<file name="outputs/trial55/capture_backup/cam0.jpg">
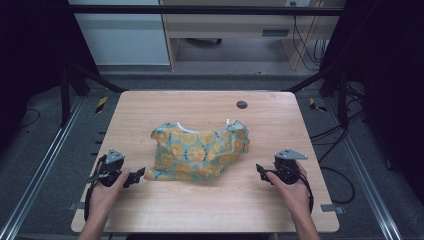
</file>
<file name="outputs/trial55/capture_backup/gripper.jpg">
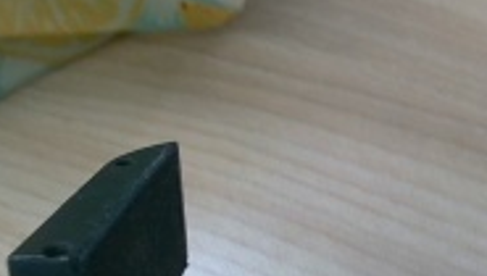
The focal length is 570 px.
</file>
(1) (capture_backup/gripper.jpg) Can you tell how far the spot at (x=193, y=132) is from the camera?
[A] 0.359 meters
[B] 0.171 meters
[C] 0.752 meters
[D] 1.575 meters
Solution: B
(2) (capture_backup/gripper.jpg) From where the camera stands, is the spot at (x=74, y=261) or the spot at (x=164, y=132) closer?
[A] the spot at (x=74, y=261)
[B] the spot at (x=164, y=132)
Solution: A
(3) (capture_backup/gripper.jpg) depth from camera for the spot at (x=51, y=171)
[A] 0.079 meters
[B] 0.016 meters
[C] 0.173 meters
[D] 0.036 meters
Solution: C
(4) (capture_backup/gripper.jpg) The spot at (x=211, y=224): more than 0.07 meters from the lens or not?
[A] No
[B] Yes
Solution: B
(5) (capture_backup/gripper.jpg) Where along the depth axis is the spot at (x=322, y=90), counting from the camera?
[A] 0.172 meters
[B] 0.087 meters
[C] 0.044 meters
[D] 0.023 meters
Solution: A
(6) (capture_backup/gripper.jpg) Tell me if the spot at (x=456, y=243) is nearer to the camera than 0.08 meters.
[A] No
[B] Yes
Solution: A
